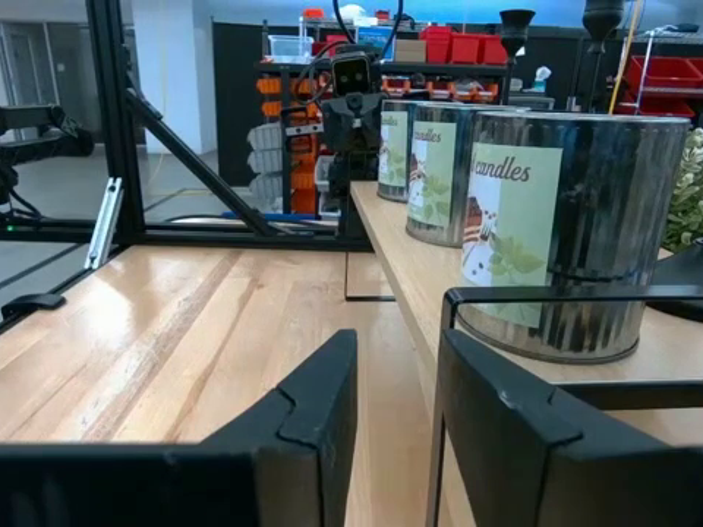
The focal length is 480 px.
pixel (x=611, y=398) observed depth - 6.9 inches.
farthest of pixel (x=443, y=354) and pixel (x=229, y=150) - Pixel (x=229, y=150).
camera-nearest of pixel (x=248, y=116) and pixel (x=560, y=195) - Pixel (x=560, y=195).
distance camera to pixel (x=312, y=360) - 3.4 inches.
pixel (x=312, y=360) to pixel (x=248, y=116) straight line - 147.3 inches.
lens-to-pixel (x=535, y=450) distance - 2.4 inches.
